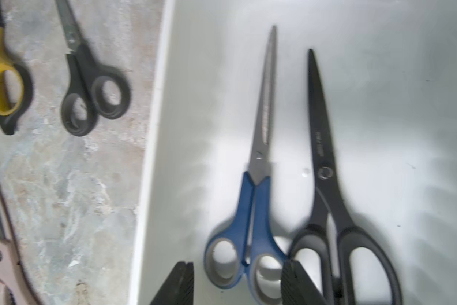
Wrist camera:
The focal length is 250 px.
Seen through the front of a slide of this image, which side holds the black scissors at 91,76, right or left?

left

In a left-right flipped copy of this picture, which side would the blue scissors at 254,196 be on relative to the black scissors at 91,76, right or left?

left

